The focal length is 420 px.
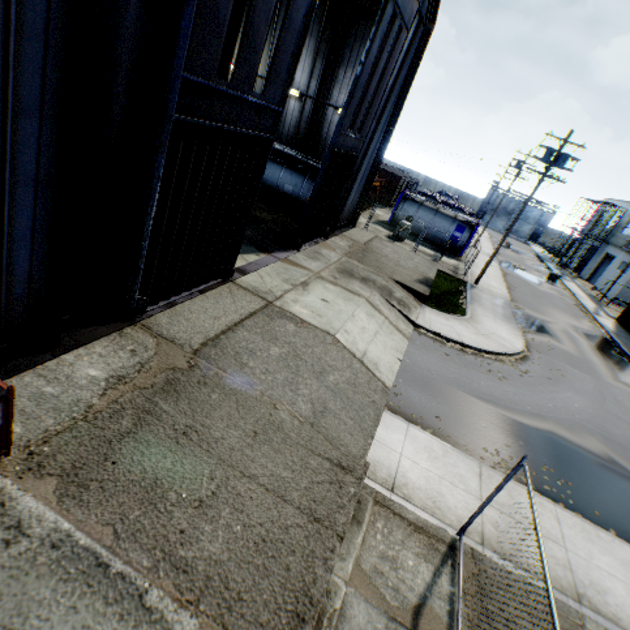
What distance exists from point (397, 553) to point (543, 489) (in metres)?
5.91

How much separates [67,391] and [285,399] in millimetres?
4204

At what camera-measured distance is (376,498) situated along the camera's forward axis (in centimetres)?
811

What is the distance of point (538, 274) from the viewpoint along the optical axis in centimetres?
4647

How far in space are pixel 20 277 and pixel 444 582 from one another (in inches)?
337

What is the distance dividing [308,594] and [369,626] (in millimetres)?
1249

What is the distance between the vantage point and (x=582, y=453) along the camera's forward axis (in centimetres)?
1374

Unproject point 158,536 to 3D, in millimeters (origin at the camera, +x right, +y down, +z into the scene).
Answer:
(-2078, 2933, 5225)

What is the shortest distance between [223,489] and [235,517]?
1.62ft

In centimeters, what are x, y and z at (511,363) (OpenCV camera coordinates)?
(843, 215, 1870)

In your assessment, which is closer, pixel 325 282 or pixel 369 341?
pixel 369 341

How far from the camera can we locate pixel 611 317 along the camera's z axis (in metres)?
38.0

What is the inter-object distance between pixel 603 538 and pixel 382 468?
5556mm

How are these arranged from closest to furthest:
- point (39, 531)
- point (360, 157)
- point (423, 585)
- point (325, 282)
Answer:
point (39, 531) < point (423, 585) < point (325, 282) < point (360, 157)

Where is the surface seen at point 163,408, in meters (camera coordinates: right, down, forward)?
(-2.75, 1.70, 7.25)

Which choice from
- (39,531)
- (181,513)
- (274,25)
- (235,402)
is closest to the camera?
(39,531)

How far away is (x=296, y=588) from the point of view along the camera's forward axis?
5.38 metres

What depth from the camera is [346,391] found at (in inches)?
418

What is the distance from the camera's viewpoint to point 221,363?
9147 mm

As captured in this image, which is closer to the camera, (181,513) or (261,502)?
(181,513)

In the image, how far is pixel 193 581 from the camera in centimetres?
493

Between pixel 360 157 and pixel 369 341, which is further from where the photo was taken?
pixel 360 157

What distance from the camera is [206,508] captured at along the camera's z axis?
588 cm
